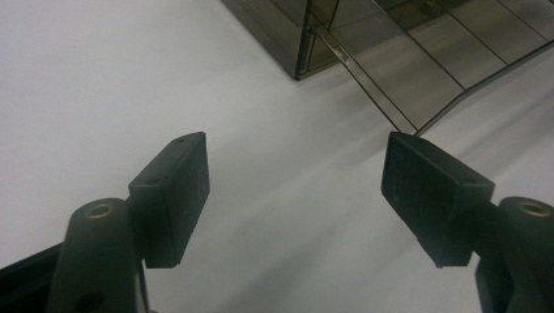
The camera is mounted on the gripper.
[INFO] the point at x=15, y=253 vs the point at x=154, y=188 depth delta: 41 millimeters
[INFO] the point at x=278, y=101 distance to camera: 160 millimeters
[INFO] closer to viewer the point at x=493, y=84 vs the point at x=376, y=205: The point at x=376, y=205
[INFO] camera-to-point at x=548, y=161 distance: 155 millimeters
[INFO] depth to the point at x=77, y=85: 152 millimeters
[INFO] distance from the point at x=376, y=205 to the point at x=77, y=85: 168 millimeters
